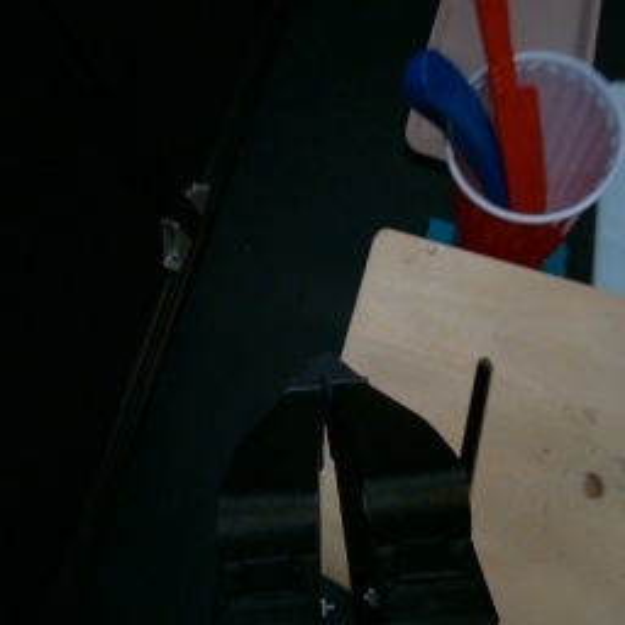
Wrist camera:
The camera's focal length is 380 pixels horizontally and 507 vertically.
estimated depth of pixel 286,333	16 inches
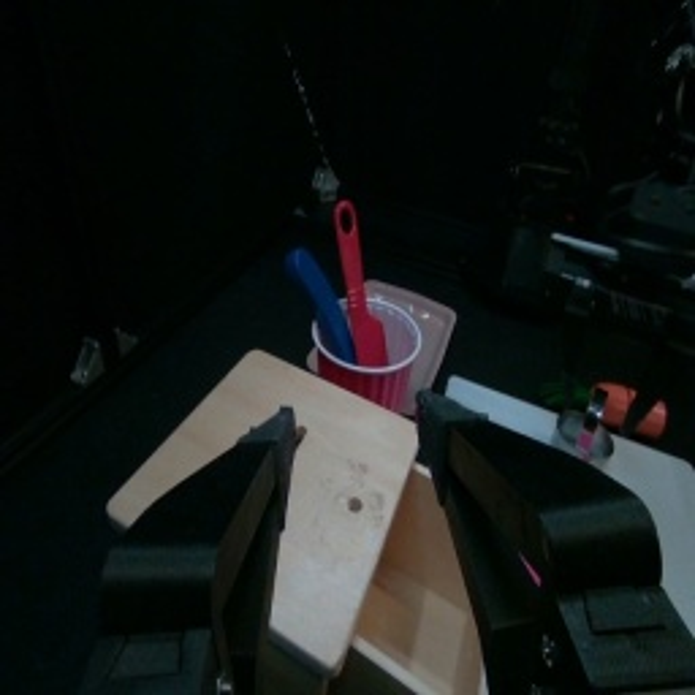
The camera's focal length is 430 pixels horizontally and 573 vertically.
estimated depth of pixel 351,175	39 inches
